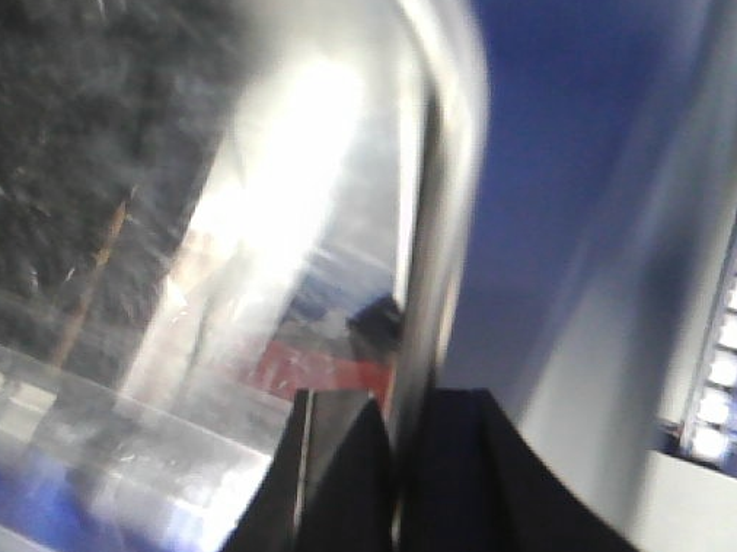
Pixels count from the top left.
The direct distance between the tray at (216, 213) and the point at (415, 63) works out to 9.4 cm.
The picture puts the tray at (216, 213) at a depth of 25.7 cm.
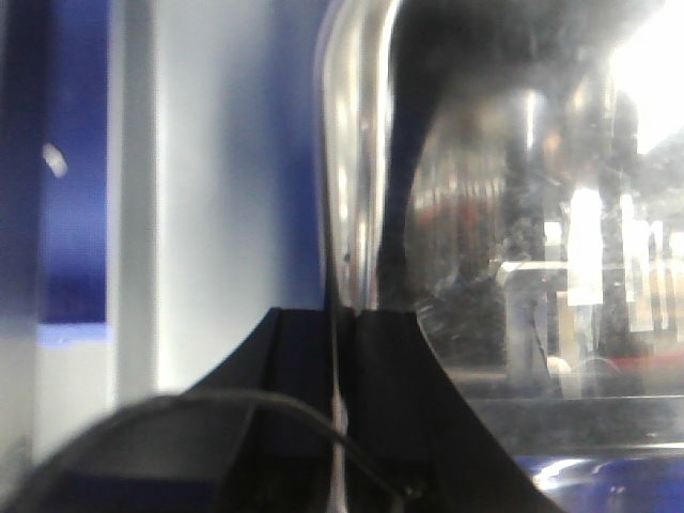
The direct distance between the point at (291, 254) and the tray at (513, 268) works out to 7.3 cm.
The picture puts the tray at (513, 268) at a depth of 16.6 cm.
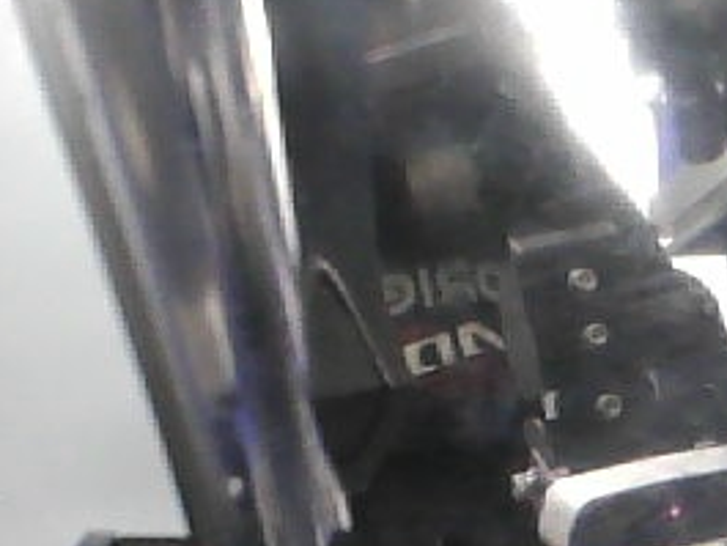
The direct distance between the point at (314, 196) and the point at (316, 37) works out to 2.4 cm.
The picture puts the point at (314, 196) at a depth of 21.1 cm.
